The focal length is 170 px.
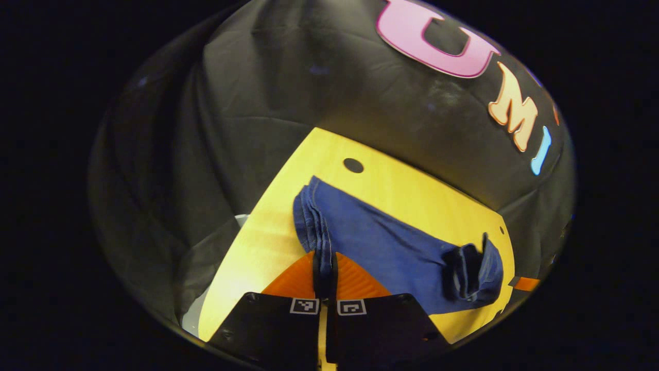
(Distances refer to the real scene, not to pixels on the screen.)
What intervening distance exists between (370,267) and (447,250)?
18.7 centimetres

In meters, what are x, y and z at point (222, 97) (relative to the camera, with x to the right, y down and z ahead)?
(-0.336, -0.327, 0.360)

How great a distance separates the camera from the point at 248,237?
206 millimetres

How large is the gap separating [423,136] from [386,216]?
0.289 m

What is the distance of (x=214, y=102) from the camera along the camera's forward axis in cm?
37.1

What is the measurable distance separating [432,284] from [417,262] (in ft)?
0.207

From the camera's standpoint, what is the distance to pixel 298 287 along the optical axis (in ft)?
0.269

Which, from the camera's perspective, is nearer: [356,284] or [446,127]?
[356,284]

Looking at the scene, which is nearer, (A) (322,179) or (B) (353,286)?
(B) (353,286)

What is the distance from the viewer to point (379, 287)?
8.2 cm

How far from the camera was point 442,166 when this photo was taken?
1.389ft

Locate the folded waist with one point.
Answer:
(471,270)

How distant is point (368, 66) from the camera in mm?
269

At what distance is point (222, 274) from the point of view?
0.155 metres

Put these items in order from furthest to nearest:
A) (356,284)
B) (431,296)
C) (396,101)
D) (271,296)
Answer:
1. (396,101)
2. (431,296)
3. (356,284)
4. (271,296)

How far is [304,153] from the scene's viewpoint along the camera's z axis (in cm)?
37.4

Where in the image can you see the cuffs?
[311,221]

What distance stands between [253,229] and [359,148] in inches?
14.83

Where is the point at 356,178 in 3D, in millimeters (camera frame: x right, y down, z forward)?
(63, -27, 368)
